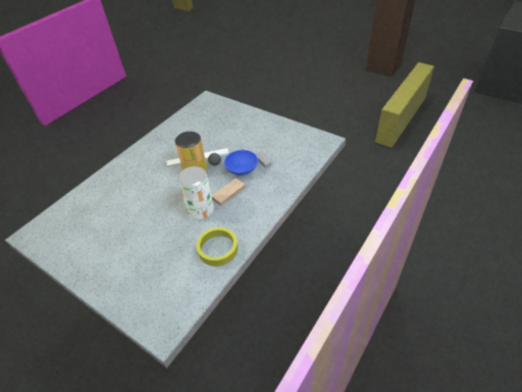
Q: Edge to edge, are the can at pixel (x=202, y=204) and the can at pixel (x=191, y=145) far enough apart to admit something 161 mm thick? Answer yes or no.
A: no
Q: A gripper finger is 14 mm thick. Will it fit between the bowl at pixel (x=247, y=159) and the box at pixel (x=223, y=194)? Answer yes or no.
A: no
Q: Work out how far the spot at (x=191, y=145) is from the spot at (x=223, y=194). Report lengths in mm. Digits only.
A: 147
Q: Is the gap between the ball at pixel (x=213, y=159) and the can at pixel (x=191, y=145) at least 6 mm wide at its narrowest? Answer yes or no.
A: yes
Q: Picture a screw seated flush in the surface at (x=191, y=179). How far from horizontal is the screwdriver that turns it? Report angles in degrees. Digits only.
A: 88
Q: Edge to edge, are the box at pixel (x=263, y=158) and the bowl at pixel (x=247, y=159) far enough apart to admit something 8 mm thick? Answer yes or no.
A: yes
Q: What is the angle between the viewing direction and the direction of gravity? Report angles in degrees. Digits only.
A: 44
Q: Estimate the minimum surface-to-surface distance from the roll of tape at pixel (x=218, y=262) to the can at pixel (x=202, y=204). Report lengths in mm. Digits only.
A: 53
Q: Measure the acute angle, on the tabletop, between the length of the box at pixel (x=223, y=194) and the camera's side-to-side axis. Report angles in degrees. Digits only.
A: 46
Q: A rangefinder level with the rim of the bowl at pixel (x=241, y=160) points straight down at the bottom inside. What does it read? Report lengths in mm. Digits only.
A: 30
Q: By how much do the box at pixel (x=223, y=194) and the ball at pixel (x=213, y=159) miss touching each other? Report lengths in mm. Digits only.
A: 78
